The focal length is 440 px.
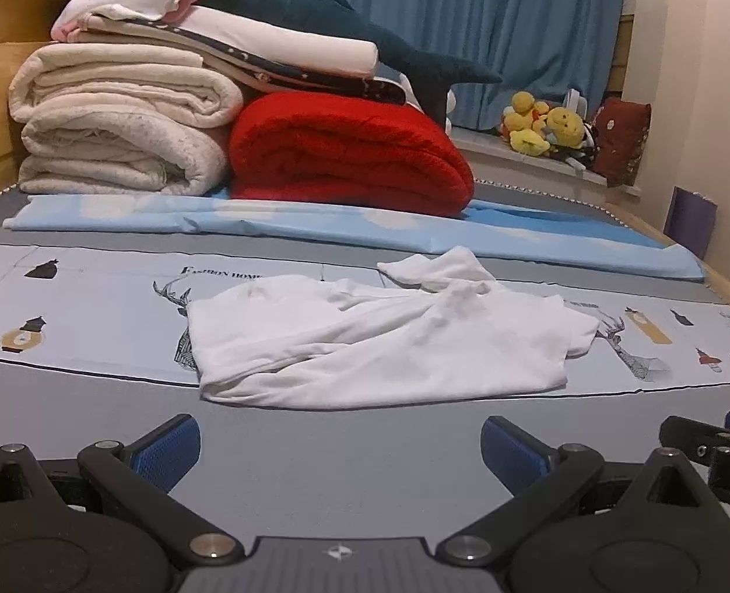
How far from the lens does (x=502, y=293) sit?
0.646 metres

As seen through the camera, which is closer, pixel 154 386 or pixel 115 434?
pixel 115 434

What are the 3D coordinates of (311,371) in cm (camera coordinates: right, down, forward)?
(-5.7, 7.9, 46.0)

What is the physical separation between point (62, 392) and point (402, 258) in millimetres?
602

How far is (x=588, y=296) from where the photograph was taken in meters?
0.796

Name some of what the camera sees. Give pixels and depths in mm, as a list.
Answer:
- printed cloth (62, 322): 455 mm
- grey mattress (330, 467): 357 mm

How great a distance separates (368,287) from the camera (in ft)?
2.142

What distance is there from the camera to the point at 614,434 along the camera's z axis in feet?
1.443

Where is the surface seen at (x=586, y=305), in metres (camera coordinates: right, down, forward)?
(0.417, 0.014, 0.752)

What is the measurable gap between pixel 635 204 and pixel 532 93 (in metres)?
0.861

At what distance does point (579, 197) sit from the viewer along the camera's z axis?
161.0 cm

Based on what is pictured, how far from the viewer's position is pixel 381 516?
318 mm

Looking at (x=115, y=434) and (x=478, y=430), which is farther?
(x=478, y=430)

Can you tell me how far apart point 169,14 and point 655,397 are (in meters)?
1.233

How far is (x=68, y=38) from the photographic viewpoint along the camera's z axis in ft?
2.424

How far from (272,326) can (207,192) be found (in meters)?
0.499

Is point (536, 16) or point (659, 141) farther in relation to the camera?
point (536, 16)

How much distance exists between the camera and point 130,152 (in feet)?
2.741
